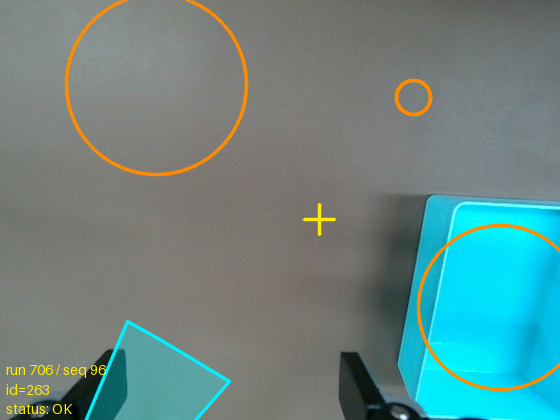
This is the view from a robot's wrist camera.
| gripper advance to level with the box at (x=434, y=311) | 0.31 m. |
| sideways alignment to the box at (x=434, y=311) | 0.25 m to the right. |
